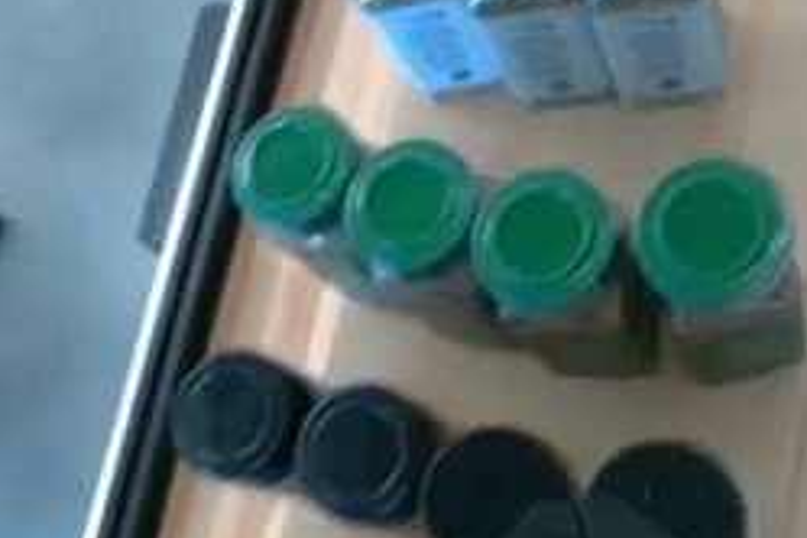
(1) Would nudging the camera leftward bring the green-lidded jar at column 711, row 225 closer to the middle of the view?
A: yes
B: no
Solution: B: no
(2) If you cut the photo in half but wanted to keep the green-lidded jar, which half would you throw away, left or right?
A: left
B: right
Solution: A: left
